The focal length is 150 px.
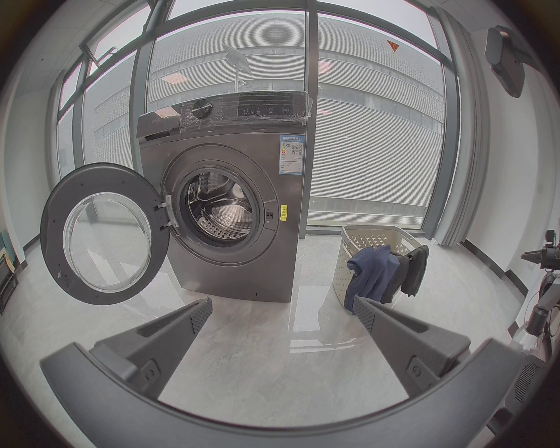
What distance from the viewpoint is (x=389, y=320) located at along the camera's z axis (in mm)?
57

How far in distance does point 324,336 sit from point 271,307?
0.280 metres

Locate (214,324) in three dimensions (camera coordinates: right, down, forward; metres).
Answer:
(-0.294, 0.457, 0.571)

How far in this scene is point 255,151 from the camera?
40.3cm

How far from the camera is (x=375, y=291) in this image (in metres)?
0.496

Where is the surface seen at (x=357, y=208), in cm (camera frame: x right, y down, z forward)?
(72.8, -14.6, 131.6)

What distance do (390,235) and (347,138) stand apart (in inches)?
32.29

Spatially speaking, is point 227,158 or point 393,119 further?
point 393,119

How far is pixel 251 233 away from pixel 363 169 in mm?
1146

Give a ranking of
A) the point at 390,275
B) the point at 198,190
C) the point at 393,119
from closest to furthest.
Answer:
1. the point at 390,275
2. the point at 198,190
3. the point at 393,119

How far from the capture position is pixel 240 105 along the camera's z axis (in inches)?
13.49

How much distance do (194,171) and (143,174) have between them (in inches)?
9.74

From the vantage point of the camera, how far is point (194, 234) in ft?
1.834

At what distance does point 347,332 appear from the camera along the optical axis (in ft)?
1.799

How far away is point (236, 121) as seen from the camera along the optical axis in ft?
1.183

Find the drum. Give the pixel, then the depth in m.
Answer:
[221, 210], 0.816 m

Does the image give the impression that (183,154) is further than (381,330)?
Yes

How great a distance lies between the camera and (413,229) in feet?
4.498
